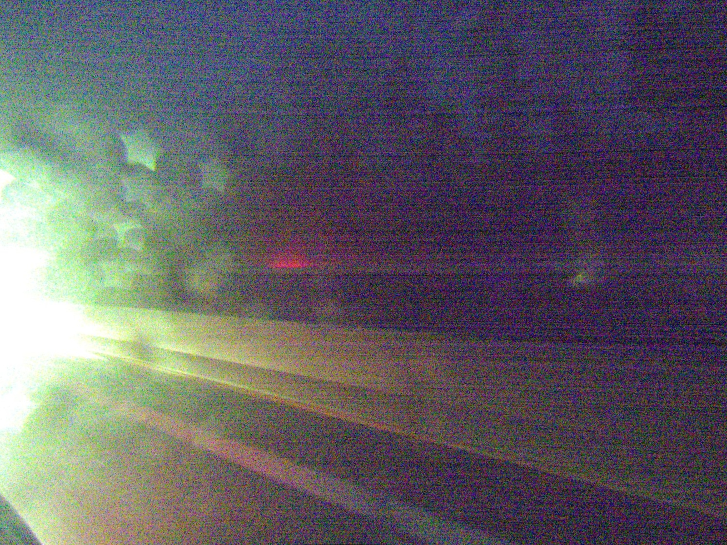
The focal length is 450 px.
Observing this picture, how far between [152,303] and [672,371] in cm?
822

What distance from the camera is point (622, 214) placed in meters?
33.3

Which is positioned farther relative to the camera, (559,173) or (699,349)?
(559,173)

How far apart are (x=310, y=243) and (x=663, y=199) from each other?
31780mm

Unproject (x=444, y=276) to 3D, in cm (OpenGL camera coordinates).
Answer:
(106, -6, -604)

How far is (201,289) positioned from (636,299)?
7.30m

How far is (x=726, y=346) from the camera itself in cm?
313

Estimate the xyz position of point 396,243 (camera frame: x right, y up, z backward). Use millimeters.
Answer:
(2780, 2357, -38478)

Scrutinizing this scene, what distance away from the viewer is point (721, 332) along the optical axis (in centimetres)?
334

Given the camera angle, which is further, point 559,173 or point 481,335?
point 559,173

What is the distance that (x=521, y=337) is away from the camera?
3862mm

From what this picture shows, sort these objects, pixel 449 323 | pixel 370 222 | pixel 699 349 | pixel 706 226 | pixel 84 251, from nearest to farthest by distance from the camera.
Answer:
pixel 699 349, pixel 449 323, pixel 706 226, pixel 370 222, pixel 84 251

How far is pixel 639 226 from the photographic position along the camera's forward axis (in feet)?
97.7

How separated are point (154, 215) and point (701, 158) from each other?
123 feet

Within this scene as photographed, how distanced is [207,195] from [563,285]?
12.6 feet

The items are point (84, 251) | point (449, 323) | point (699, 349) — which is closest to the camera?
point (699, 349)

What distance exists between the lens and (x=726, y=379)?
2.99 meters

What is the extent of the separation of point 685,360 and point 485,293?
7.52 feet

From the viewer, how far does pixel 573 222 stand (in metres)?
22.9

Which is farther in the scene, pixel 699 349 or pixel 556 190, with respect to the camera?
pixel 556 190

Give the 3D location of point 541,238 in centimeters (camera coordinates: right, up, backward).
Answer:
(1250, 231, -3230)

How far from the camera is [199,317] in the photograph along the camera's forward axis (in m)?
6.86

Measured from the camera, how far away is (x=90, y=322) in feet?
30.4
